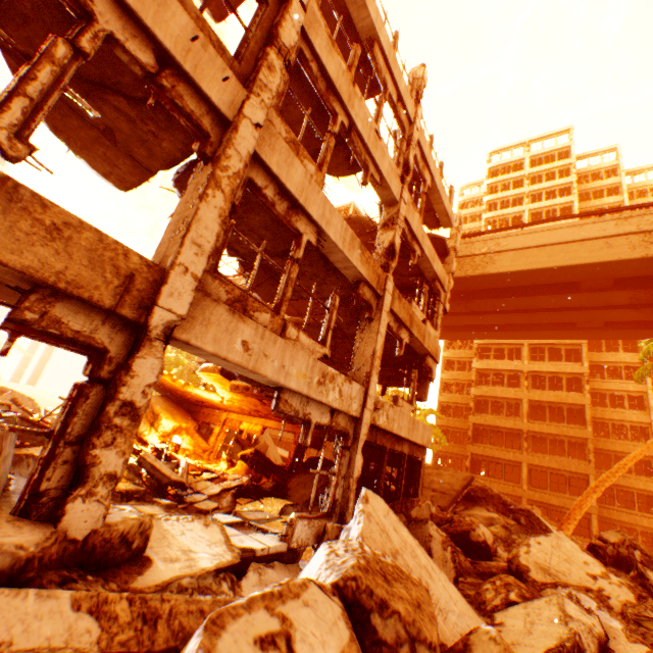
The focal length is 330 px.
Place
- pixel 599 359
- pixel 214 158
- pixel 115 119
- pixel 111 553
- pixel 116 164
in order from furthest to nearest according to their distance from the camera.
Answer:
pixel 599 359 > pixel 116 164 > pixel 115 119 > pixel 214 158 > pixel 111 553

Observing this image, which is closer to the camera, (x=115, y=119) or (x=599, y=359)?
(x=115, y=119)

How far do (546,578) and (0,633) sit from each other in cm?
765

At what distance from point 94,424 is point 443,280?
12.1 metres

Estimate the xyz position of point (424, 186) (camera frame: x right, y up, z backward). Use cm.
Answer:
(349, 498, -1159)

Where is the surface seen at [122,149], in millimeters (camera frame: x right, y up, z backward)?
(-3585, 3118, -5750)

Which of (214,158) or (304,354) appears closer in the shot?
(214,158)

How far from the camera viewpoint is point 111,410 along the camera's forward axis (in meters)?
3.14

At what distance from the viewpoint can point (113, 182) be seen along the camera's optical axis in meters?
6.65

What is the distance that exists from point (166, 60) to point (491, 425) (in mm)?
37552

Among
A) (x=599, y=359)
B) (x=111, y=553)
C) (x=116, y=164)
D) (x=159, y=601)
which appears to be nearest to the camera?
(x=159, y=601)

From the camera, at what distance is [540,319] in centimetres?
2603

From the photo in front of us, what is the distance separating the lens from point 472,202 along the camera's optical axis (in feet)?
175

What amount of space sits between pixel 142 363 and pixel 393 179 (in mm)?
8056

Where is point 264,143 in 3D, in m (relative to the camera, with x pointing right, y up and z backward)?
(-0.94, 2.79, -4.97)

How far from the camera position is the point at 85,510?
9.61ft

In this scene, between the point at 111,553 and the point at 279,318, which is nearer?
the point at 111,553

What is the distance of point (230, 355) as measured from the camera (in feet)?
14.3

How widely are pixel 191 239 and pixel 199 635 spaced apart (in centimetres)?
359

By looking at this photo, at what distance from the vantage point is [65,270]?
291cm

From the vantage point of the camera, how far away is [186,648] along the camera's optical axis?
2162mm

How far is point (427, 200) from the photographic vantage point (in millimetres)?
13164

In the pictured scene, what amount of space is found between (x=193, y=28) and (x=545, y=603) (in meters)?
9.26
